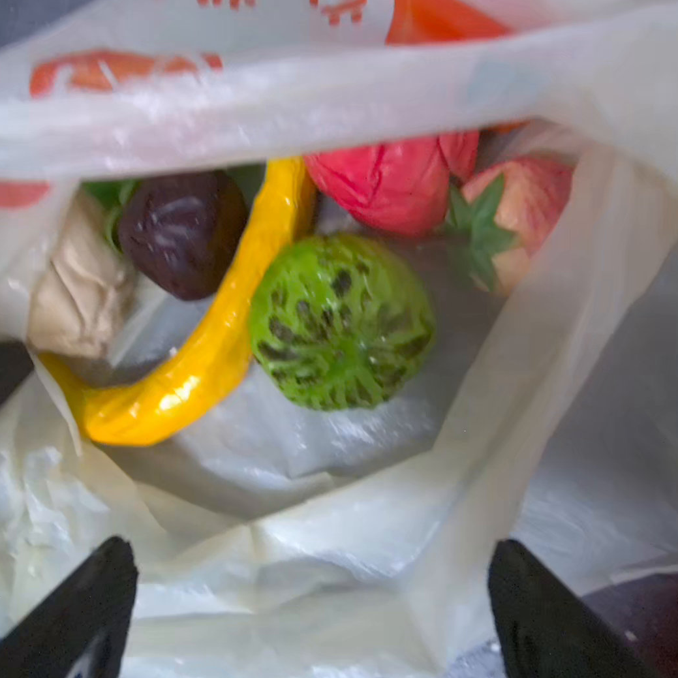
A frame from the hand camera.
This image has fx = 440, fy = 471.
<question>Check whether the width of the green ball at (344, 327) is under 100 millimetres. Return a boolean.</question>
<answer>True</answer>
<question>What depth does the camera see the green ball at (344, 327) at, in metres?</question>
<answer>0.150 metres</answer>
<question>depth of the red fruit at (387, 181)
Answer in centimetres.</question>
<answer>16.6 centimetres</answer>
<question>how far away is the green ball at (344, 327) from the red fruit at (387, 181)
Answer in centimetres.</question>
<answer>5.7 centimetres</answer>
